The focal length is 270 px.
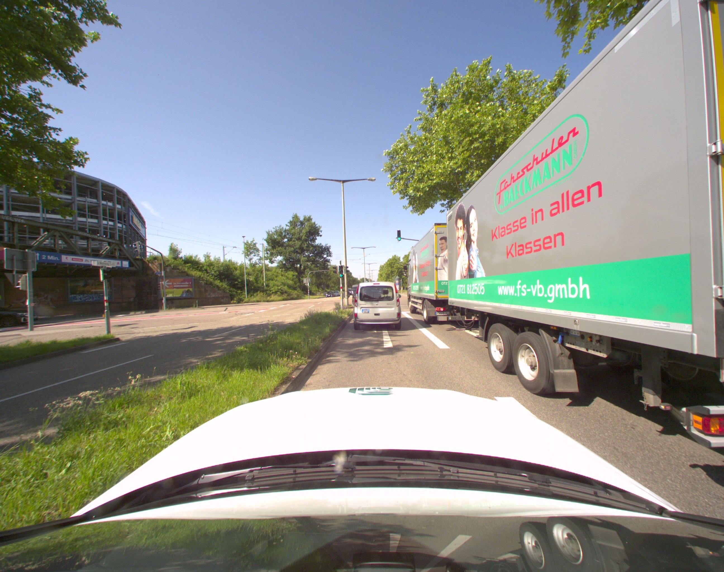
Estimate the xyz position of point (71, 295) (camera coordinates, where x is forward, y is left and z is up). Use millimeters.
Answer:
(30886, 33648, -1245)

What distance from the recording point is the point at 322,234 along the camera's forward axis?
243 feet

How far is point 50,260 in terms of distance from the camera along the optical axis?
82.5 ft

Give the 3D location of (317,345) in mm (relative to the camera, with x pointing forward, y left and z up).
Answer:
(6393, 1170, -1415)

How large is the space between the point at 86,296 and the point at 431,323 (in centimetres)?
4078

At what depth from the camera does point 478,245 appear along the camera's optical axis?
18.0 ft

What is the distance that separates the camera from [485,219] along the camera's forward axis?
5.06m

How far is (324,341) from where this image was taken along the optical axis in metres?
7.12

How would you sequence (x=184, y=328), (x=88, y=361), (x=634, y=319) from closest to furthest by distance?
(x=634, y=319)
(x=88, y=361)
(x=184, y=328)

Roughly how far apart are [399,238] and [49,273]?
40324mm

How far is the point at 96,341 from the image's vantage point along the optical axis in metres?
10.1

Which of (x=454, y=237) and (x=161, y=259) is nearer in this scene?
(x=454, y=237)

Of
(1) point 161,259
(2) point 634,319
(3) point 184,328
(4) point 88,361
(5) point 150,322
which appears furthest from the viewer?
(1) point 161,259

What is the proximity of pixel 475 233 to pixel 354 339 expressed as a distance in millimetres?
4543

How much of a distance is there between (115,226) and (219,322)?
72.2 metres

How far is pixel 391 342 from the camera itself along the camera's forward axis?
7.56m

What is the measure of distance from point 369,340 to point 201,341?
6.03 m

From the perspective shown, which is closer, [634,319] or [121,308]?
[634,319]

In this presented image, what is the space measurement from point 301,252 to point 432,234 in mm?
64110

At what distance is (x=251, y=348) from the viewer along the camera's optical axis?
19.4 ft

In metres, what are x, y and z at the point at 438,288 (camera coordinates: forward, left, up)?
(9.39, -2.49, -0.13)

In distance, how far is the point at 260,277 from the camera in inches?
2264

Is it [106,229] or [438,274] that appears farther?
[106,229]
